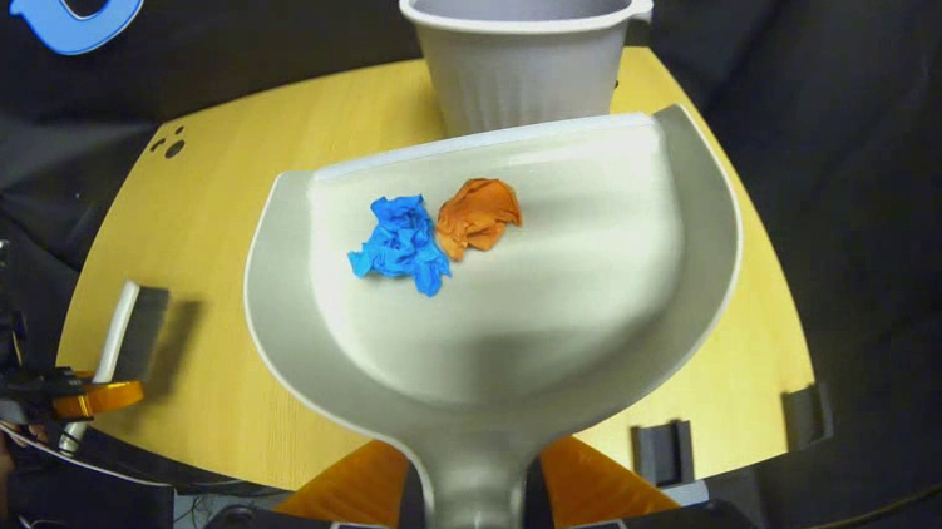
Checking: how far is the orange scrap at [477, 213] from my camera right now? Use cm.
Close to 17.6 cm.

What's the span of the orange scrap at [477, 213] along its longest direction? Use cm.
I make the orange scrap at [477, 213] about 4.4 cm.

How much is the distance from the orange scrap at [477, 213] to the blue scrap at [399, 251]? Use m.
Around 0.040 m, point to point.

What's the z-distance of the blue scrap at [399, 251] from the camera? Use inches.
7.0 in, roughly.

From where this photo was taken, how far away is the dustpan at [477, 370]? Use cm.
Around 15.2 cm.

